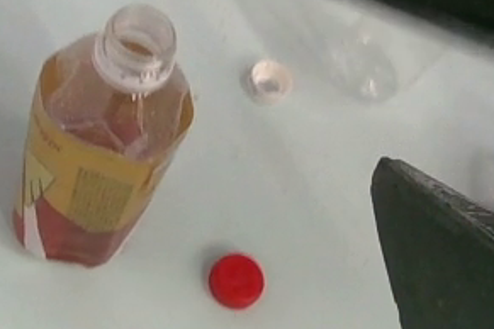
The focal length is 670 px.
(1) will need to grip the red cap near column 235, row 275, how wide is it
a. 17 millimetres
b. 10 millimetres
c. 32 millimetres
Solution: c.
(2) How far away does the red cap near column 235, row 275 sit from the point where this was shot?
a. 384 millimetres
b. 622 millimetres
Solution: a.
